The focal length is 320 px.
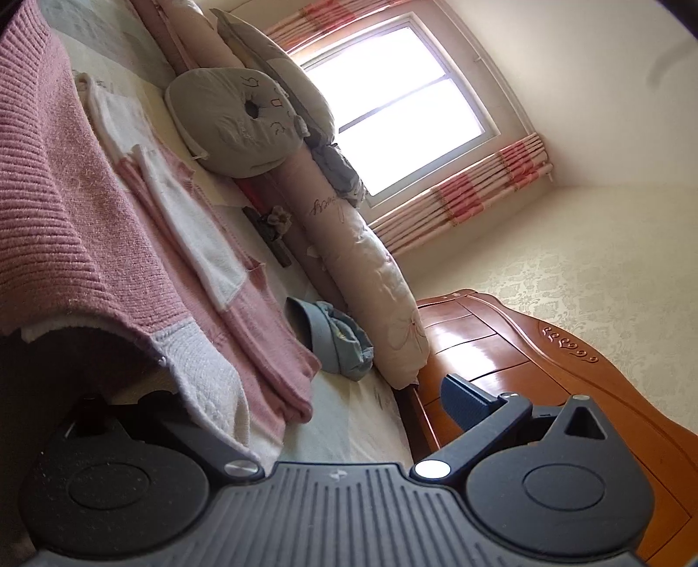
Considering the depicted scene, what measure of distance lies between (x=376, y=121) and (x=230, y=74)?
6.985ft

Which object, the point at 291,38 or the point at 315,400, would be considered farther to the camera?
the point at 291,38

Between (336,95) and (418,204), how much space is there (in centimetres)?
117.1

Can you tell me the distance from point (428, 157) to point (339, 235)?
2114 mm

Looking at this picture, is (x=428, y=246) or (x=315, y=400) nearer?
(x=315, y=400)

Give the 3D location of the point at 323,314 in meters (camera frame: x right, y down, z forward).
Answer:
(-0.027, 0.027, 0.614)

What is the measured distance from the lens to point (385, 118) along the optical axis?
95.13 inches

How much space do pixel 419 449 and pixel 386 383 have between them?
274 mm

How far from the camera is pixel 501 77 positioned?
2115 millimetres

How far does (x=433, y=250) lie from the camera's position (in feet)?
8.389

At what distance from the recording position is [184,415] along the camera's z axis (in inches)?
2.90

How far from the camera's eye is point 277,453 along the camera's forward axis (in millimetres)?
250

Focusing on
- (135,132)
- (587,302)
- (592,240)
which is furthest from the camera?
(592,240)

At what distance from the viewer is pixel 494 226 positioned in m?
2.517

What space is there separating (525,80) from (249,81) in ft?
8.239

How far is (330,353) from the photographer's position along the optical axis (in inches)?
22.48

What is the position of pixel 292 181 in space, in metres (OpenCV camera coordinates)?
(-0.112, -0.298, 0.774)

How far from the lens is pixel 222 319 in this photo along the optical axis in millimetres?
312

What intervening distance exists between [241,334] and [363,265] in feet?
1.921

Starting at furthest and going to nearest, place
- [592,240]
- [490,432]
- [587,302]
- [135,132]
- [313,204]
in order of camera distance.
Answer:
1. [592,240]
2. [587,302]
3. [313,204]
4. [135,132]
5. [490,432]

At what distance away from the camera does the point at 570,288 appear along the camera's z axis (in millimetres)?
1242

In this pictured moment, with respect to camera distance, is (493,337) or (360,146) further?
(360,146)

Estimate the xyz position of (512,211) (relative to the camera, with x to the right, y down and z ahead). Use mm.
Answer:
(1528, -772, 2482)
